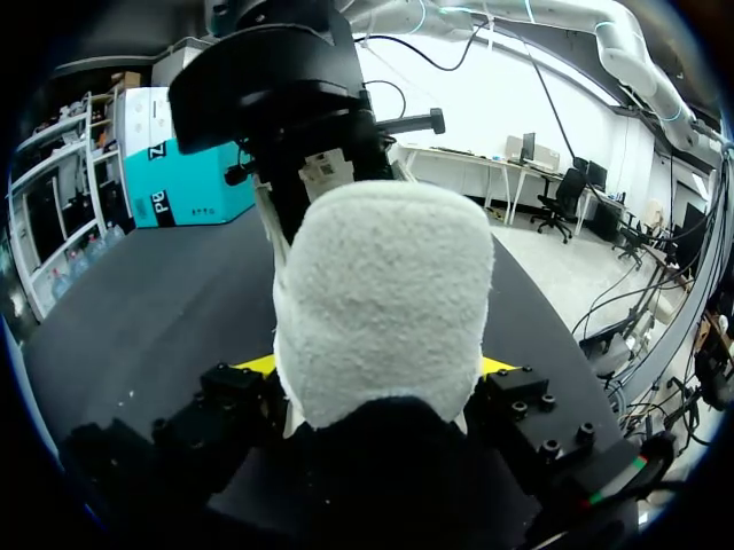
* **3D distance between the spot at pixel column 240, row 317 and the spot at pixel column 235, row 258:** 10.4 centimetres
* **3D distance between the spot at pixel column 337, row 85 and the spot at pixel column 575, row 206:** 328.2 centimetres
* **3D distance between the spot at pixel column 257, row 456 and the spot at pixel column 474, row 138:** 356.5 centimetres
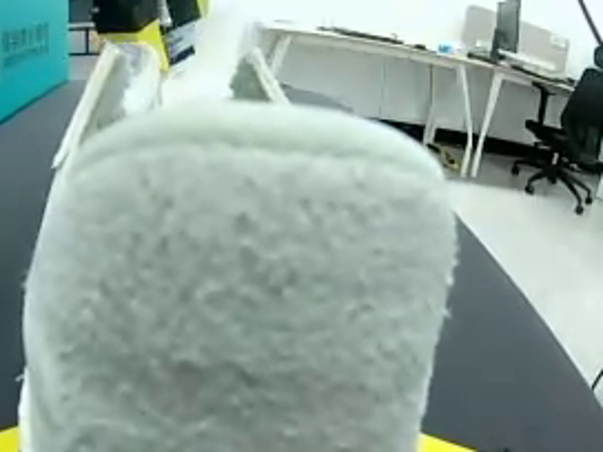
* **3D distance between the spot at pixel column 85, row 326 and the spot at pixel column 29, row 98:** 53.9 centimetres
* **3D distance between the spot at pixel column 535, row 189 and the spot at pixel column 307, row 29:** 189.1 centimetres
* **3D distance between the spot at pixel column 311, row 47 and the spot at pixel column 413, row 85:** 84.7 centimetres
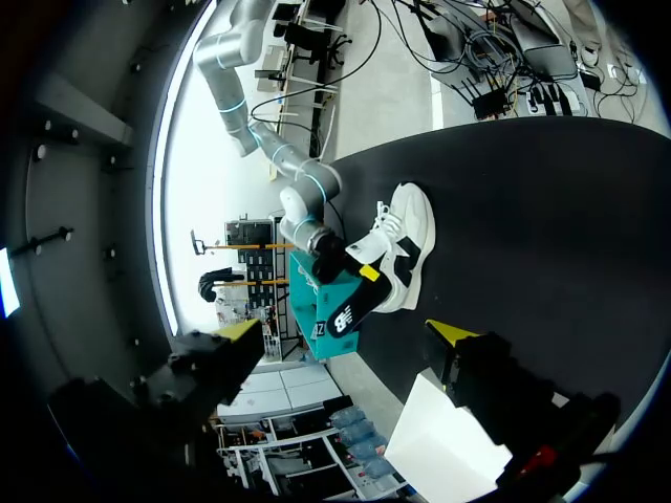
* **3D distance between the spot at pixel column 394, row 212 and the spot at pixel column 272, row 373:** 359.4 centimetres
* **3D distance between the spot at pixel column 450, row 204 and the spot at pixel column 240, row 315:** 387.3 centimetres
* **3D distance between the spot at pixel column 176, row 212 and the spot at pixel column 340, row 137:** 264.1 centimetres
